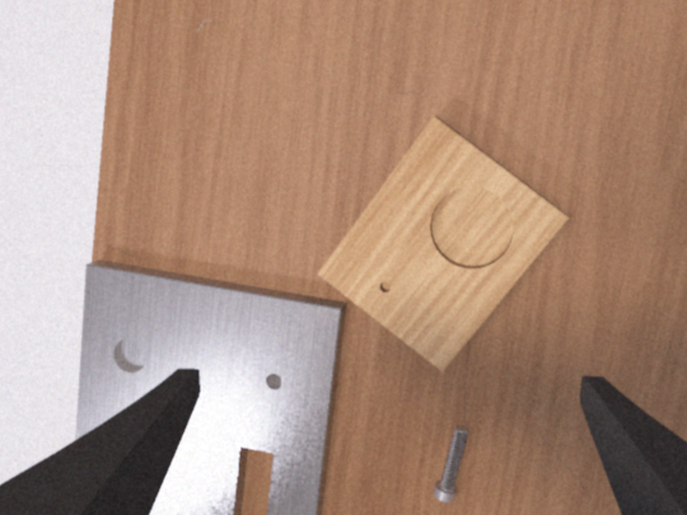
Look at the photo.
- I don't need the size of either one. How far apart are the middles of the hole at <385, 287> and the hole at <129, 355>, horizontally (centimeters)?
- roughly 11 centimetres
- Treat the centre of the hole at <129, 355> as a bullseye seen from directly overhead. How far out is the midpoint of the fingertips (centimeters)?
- roughly 14 centimetres
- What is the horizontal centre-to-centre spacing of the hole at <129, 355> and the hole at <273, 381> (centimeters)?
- roughly 6 centimetres
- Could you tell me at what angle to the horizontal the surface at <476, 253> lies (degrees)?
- roughly 0°
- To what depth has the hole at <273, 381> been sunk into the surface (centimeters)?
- roughly 1 centimetre
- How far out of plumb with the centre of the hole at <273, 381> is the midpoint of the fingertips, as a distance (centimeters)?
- roughly 9 centimetres
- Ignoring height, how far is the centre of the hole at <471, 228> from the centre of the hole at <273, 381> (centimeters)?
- roughly 10 centimetres
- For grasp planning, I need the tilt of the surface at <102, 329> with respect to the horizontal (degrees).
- roughly 0°
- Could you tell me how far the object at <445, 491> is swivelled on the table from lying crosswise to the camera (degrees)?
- roughly 77°
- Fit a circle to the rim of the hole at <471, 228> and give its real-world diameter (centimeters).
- roughly 3 centimetres
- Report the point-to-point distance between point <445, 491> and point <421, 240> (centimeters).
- roughly 10 centimetres
